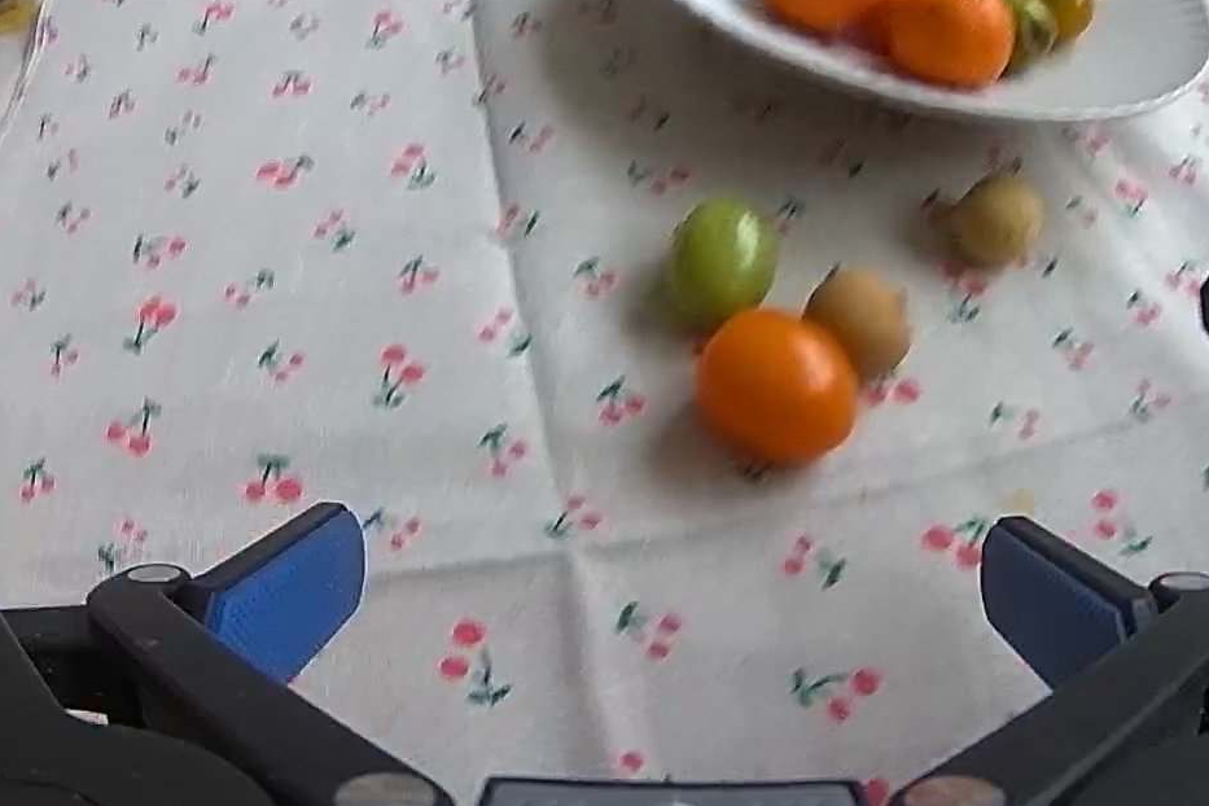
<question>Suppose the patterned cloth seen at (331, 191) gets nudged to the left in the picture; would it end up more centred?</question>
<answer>no</answer>
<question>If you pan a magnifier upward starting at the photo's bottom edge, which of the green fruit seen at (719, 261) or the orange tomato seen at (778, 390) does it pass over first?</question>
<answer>the orange tomato</answer>
